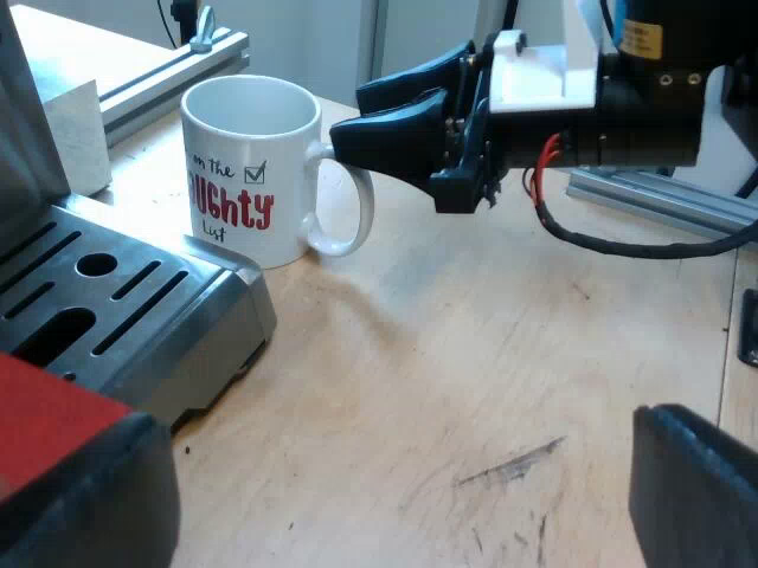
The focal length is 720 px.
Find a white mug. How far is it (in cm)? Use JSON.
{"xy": [252, 166], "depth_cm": 40.4}
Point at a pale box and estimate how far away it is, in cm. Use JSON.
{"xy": [74, 133], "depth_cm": 45.4}
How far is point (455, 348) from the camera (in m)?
0.42
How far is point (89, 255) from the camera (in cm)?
35.7
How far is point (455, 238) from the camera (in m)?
0.51
